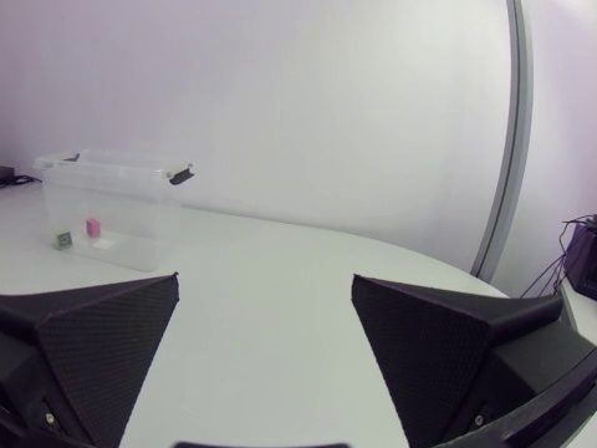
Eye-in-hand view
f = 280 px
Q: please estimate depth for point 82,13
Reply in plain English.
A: Somewhere near 20.9 in.
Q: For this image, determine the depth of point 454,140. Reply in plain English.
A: Around 28.7 in.
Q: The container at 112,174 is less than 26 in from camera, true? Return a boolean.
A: True
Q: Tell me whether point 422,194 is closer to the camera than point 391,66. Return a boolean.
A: False
